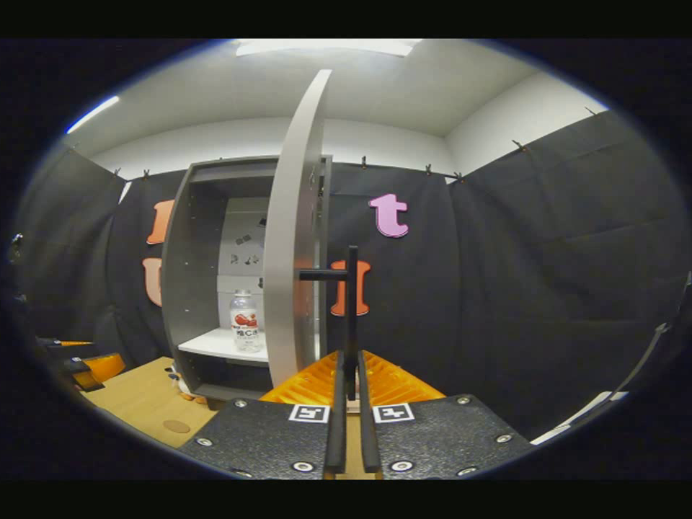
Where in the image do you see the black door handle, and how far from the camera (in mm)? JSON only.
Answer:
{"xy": [351, 317], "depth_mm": 135}

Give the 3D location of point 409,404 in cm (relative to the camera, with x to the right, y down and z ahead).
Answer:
(2.3, 6.0, 6.6)

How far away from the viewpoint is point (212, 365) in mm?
638

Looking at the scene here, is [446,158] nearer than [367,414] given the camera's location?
No

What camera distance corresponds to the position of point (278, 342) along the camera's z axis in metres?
0.11

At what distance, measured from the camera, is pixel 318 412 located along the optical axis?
63 millimetres

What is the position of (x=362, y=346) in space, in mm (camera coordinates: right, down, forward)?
(69, 404, 877)

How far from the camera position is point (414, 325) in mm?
923

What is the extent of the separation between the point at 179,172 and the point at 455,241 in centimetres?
155.4

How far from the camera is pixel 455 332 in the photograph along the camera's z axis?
95.2cm

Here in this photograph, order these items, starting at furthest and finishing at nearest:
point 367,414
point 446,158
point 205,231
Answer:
point 446,158 > point 205,231 > point 367,414

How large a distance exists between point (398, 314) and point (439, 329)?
23.0cm

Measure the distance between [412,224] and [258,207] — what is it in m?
0.67

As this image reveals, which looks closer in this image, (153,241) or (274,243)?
(274,243)

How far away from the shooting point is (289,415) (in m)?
0.06

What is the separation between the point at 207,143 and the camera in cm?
119.9

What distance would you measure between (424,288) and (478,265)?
312mm

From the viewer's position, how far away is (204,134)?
120.0 cm
